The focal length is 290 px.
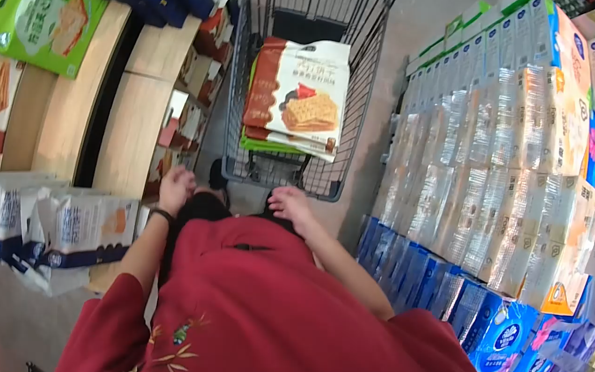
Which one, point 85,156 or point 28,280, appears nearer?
point 28,280

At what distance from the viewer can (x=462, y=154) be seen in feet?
2.594

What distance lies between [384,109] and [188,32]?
4.052ft

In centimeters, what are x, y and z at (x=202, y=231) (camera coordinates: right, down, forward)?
(-18.9, 9.2, 55.5)

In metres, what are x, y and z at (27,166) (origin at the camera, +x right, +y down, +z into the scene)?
(-0.840, -0.059, 0.611)

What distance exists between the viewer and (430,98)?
124.5 centimetres

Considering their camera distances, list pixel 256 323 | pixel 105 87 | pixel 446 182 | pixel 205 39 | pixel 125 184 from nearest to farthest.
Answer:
pixel 256 323
pixel 105 87
pixel 125 184
pixel 446 182
pixel 205 39

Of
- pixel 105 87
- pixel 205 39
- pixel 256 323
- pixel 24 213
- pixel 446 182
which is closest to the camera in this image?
pixel 256 323

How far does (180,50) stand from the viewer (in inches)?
31.68

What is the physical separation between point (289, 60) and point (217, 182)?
2.654 ft

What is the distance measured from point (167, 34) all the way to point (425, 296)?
45.94 inches

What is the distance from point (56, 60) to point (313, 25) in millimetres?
965

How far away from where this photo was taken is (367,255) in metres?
1.358

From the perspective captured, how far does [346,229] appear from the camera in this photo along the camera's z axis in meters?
1.619

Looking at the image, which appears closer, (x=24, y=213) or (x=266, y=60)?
(x=24, y=213)

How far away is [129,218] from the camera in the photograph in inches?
30.48

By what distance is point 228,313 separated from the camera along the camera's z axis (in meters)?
0.289

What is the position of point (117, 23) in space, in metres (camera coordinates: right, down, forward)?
(-0.521, -0.497, 0.643)

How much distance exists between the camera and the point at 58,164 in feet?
2.089

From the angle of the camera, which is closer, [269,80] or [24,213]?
[24,213]

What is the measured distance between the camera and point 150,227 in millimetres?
510

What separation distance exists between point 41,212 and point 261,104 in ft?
2.130

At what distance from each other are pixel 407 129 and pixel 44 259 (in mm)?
1540
